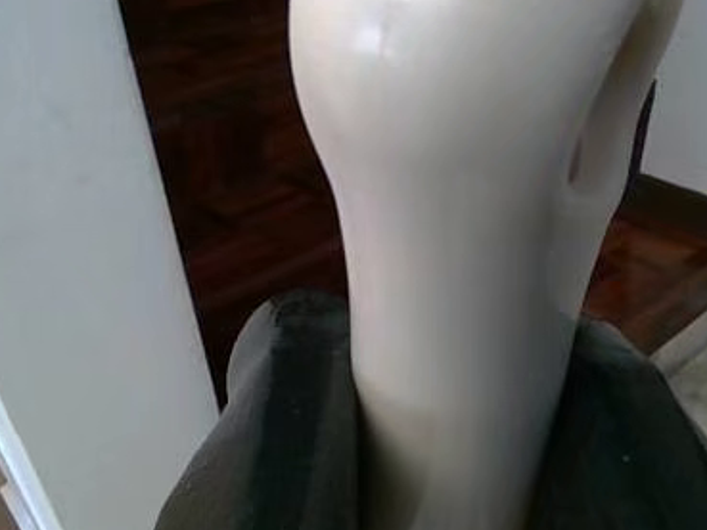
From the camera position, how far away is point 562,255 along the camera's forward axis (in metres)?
0.063

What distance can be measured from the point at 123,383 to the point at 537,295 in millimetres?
545

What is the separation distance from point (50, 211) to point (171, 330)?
0.132 meters

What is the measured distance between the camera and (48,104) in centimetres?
46.2

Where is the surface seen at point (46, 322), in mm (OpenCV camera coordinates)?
(-200, 38, 515)

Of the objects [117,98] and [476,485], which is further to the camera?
[117,98]

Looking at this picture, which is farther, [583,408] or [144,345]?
[144,345]

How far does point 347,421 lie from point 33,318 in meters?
0.486

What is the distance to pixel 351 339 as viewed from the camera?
0.073 meters

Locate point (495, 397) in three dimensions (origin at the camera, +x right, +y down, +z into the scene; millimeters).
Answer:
(12, 11, 67)

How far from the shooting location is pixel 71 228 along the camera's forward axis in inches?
19.68

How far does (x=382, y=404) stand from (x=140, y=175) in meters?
0.472

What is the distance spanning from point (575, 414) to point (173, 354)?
54.1cm

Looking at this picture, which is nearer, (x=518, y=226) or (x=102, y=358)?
(x=518, y=226)

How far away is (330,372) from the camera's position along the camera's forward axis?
7.2cm

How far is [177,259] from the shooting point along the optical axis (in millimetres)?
559

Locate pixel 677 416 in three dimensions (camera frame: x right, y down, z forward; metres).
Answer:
(0.030, 0.014, 0.070)

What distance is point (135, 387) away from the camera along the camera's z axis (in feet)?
1.894

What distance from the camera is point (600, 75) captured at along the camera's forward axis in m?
0.060

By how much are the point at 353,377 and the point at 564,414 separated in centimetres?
2.0

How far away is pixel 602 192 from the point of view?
0.064m
